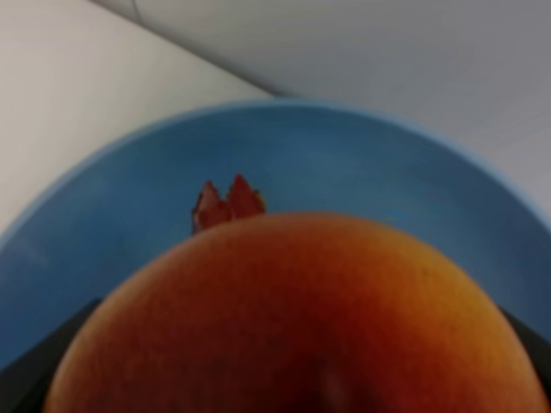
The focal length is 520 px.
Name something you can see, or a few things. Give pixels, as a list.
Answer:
- apple (301, 327)

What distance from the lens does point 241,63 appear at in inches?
11.84

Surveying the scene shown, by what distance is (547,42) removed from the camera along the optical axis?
7.50 inches

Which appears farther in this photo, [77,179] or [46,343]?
[77,179]

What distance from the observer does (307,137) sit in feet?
0.685

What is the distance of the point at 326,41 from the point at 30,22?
19.9 centimetres

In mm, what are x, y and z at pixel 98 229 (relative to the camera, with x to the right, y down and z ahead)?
(-71, 8, 211)

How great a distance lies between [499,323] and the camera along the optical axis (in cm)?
10.1

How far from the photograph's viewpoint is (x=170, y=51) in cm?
31.6

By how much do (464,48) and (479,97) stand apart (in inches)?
1.03

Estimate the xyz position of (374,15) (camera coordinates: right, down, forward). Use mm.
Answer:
(43, -82, 222)

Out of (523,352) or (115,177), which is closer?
(523,352)

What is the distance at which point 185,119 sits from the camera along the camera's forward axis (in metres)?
0.197

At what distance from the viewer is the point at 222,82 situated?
0.308 m

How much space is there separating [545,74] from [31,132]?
25.5cm

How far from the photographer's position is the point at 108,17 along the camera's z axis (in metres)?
0.326

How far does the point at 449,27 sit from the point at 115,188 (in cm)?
14.7

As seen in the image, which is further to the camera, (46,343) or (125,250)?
(125,250)
